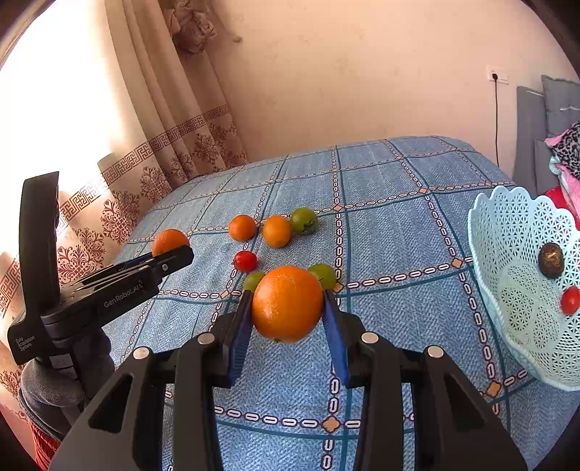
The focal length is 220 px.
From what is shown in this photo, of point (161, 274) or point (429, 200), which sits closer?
point (161, 274)

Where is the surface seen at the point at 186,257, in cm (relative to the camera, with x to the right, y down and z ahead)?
(-8.8, 1.6, 18.1)

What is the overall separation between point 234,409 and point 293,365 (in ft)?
0.212

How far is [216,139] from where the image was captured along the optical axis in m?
1.052

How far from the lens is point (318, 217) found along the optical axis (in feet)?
0.981

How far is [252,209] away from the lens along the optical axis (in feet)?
1.192

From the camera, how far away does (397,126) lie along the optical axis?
0.923 meters

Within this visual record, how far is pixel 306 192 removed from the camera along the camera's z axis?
351 mm

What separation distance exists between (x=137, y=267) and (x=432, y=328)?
230 mm

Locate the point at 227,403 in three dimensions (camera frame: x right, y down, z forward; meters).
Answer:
(-0.050, 0.137, 0.145)

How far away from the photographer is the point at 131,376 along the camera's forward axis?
51mm

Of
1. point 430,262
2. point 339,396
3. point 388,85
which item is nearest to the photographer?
point 339,396

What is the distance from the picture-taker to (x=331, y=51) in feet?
2.454

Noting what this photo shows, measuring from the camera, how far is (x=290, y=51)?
0.780 metres

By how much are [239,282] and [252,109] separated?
1065mm

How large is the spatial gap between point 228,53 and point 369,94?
28.86 inches

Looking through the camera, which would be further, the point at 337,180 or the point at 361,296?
the point at 337,180

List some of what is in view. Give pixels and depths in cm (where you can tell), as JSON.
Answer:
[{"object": "green tomato", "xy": [303, 220], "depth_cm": 26.5}, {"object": "orange fruit", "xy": [276, 231], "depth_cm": 26.5}, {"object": "little red tomato", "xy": [245, 261], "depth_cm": 25.0}, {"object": "pale blue basket", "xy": [508, 254]}, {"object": "patterned curtain", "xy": [174, 152], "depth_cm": 65.1}, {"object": "dark round fruit", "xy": [550, 255]}]
